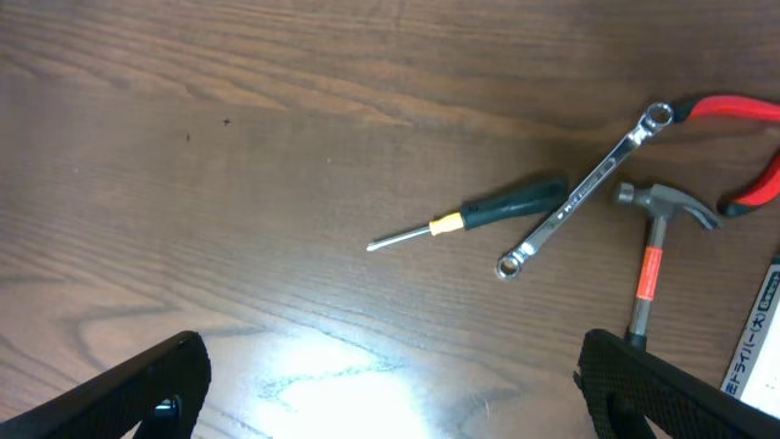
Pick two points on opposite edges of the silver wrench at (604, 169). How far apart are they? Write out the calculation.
True size ≈ 16.8 cm
Endpoints: (499, 276), (669, 105)
Apparent size = sqrt((669 - 499)^2 + (276 - 105)^2) = 241 px
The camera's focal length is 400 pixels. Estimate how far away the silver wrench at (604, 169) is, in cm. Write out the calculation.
Depth = focal length * true size / apparent size = 400 * 16.8 / 241 = 27.9 cm
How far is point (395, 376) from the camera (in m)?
0.290
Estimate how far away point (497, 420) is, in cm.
27.5
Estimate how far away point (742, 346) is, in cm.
25.2
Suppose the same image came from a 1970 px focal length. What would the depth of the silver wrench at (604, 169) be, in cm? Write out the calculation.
Depth = focal length * true size / apparent size = 1970 * 16.8 / 241 = 137.3 cm
